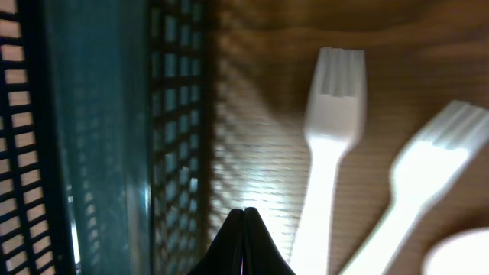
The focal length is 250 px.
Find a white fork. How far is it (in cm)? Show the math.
Pixel: (433, 159)
Endpoints: (390, 174), (432, 206)
Span in the image = sqrt((432 - 390)**2 + (206 - 174)**2) = 53 px
Actual span ~ 2.9 cm
Depth = focal length * actual span / span in the image = 250 * 2.9 / 53 = 13.7 cm
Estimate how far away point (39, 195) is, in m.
0.168
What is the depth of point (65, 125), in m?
0.165
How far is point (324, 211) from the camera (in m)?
0.145
